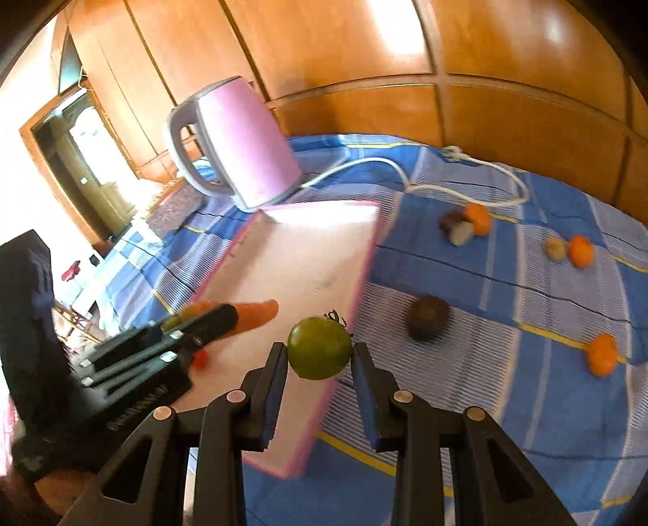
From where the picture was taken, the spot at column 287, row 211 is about 344 millimetres away.
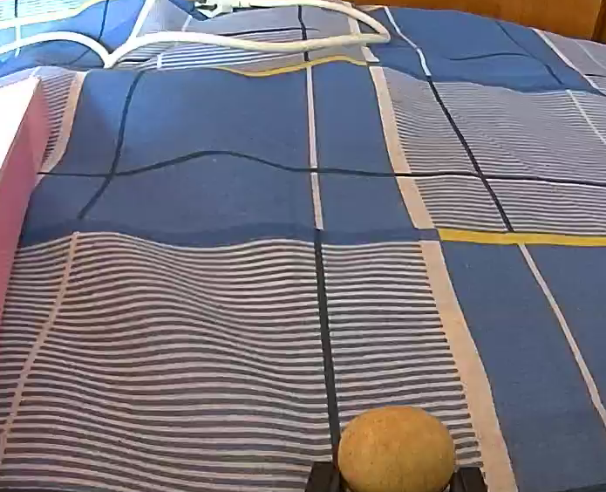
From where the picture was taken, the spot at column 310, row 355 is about 153 millimetres away.
